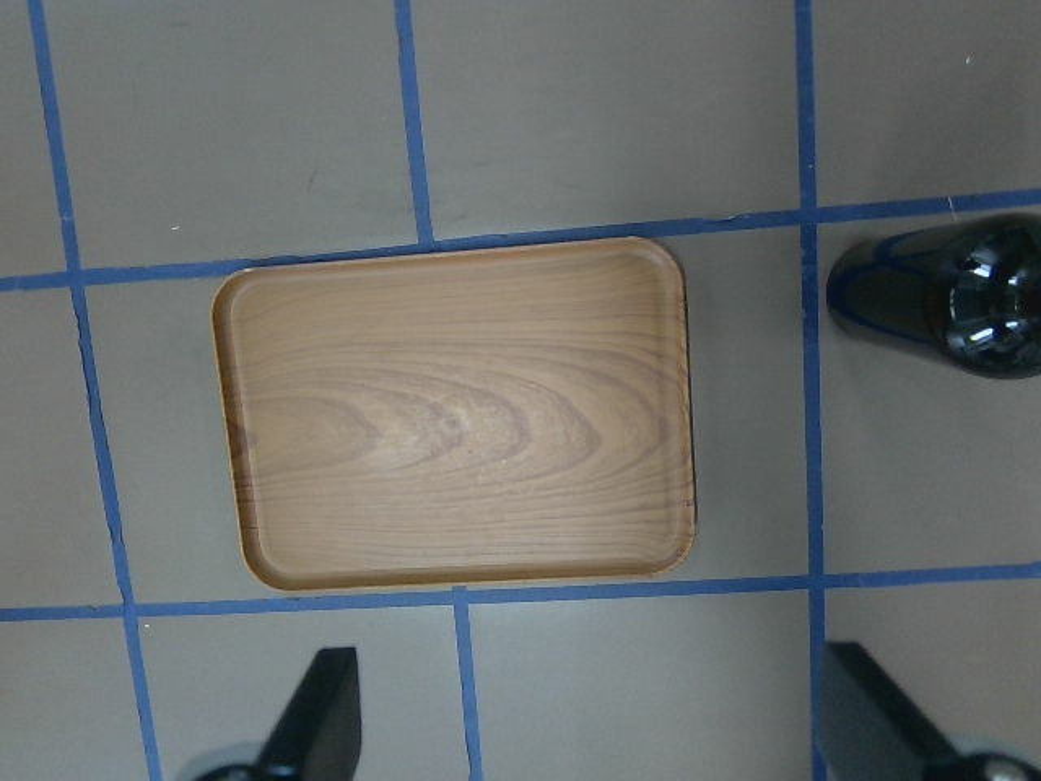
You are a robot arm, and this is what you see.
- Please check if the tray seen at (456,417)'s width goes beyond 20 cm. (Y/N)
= Y
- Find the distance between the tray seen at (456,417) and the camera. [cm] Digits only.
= 50.6
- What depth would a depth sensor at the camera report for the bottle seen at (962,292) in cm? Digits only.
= 32.1
